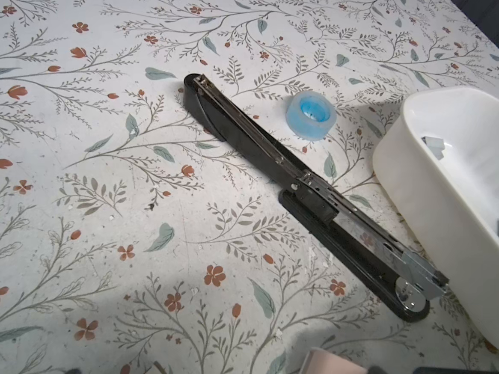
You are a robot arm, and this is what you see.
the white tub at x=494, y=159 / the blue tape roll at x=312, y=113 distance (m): 0.212
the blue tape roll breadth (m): 0.048
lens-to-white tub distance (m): 0.325
